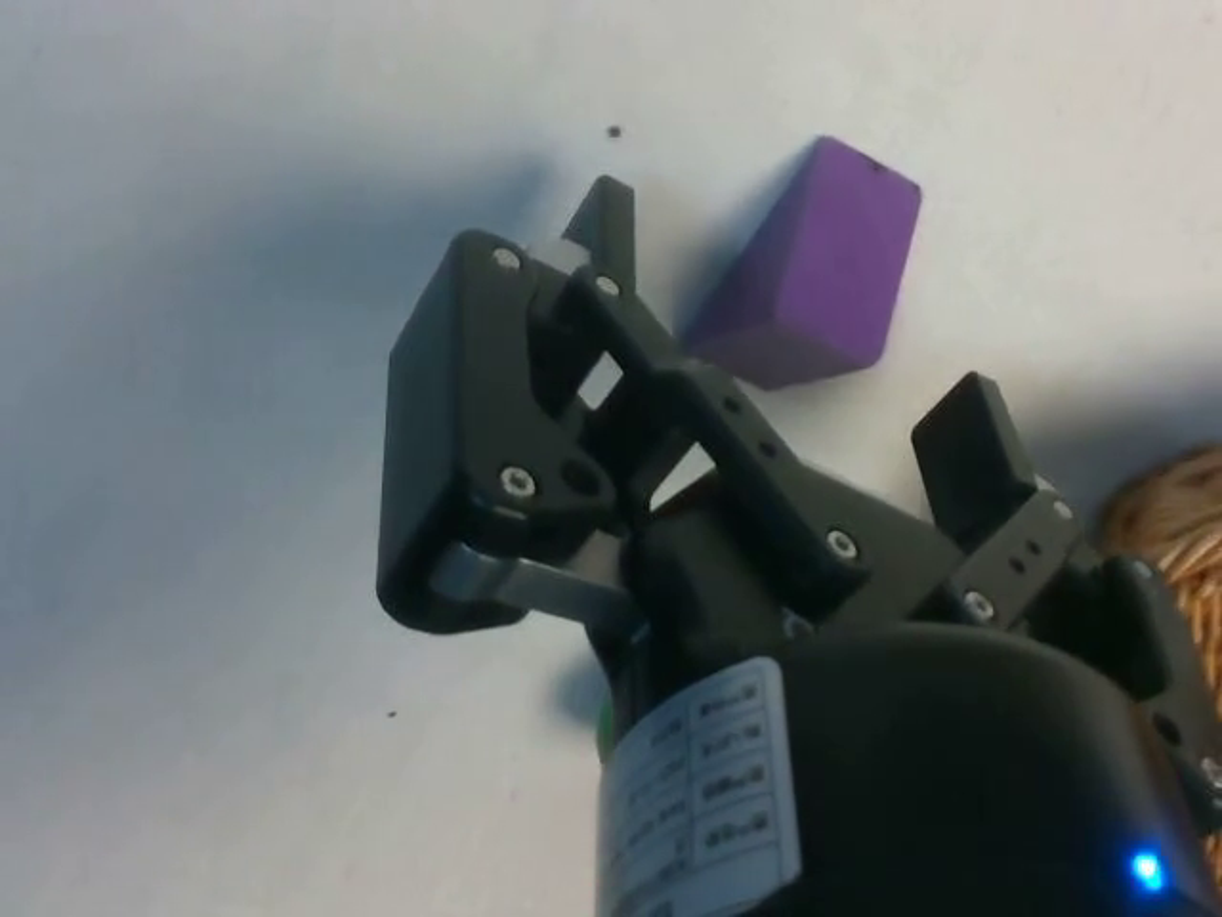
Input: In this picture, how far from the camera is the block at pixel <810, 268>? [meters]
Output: 0.230m.
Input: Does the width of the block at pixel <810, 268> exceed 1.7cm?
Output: Yes.
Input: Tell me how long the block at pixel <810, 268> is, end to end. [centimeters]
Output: 5.5cm.
